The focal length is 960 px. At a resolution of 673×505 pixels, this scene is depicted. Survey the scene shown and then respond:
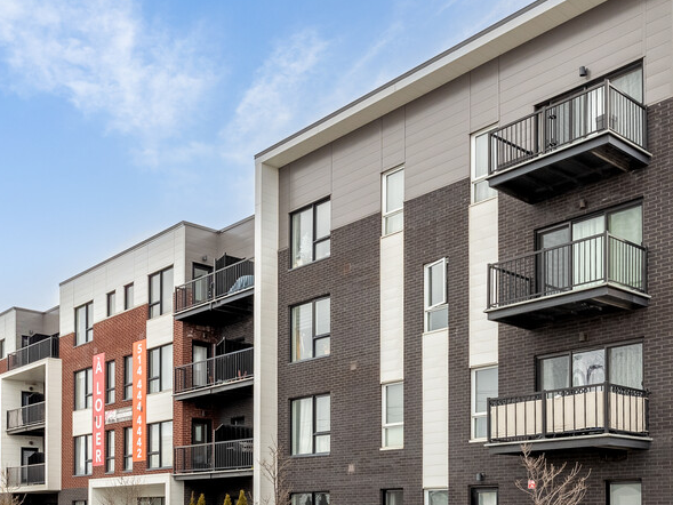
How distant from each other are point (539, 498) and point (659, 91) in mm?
9080

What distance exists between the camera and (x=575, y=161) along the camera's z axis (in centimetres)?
2047

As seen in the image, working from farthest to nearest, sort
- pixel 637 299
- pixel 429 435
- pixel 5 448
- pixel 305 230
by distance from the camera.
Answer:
pixel 5 448 > pixel 305 230 > pixel 429 435 > pixel 637 299

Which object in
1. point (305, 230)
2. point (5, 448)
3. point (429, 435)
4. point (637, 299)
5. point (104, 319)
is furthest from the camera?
point (5, 448)

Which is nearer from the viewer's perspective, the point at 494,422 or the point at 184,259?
the point at 494,422

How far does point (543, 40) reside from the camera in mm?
23061

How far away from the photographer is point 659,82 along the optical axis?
20.5 metres

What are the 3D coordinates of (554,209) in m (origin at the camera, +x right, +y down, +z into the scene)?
(5.06, -0.99, 22.13)

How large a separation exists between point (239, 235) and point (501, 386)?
51.2 feet

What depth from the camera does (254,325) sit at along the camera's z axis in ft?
103

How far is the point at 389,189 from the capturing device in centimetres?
2743

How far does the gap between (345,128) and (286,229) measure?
4354 mm

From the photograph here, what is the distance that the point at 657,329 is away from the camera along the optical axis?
19.9 metres

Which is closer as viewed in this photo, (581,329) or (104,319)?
(581,329)

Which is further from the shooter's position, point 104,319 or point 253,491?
point 104,319

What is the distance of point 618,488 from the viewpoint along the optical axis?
20.1 metres

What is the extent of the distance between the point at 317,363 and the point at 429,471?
5652mm

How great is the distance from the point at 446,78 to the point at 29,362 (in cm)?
3035

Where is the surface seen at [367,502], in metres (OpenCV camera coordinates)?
(0.84, 6.81, 26.17)

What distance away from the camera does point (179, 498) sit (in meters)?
34.2

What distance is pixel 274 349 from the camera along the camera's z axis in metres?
30.3

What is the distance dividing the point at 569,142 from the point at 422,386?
26.4 ft

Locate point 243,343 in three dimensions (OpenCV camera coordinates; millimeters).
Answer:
(-3313, 3252, 34369)
